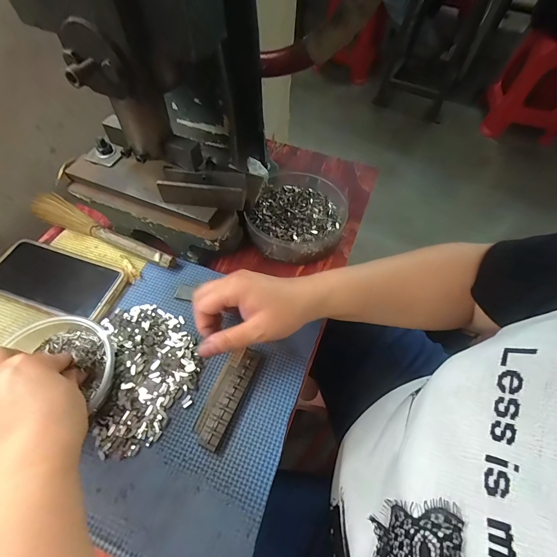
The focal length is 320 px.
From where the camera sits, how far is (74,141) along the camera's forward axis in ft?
1.786

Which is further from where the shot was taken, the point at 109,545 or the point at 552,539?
the point at 109,545

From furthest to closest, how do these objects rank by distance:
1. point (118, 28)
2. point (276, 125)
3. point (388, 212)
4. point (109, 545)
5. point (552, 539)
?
point (388, 212) > point (276, 125) > point (109, 545) > point (118, 28) > point (552, 539)

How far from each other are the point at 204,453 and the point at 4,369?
6.80 inches

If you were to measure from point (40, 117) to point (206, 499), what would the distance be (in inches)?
23.18

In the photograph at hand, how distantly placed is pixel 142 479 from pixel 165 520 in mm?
39

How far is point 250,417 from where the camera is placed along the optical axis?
12.17 inches

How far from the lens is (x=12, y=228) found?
53.4 cm

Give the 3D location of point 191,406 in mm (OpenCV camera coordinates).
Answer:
(-86, 127, 314)

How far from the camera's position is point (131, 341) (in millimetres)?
330

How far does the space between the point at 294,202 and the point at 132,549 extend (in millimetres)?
410

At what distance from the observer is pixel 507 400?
202 millimetres

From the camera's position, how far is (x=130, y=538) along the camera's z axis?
0.260 metres

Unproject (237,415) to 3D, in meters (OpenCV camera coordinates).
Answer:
(-0.040, 0.134, 0.309)

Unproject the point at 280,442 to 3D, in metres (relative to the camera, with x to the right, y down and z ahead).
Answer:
(0.002, 0.156, 0.301)

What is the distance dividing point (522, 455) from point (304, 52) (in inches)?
18.54

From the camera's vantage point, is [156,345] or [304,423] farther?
[304,423]

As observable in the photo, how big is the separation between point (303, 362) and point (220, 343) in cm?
10.3

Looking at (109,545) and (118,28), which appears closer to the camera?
(118,28)

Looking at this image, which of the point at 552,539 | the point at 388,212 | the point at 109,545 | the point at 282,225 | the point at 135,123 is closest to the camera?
the point at 552,539

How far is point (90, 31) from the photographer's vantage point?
9.11 inches

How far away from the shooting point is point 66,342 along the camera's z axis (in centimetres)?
31.9

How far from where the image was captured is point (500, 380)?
20.9 cm
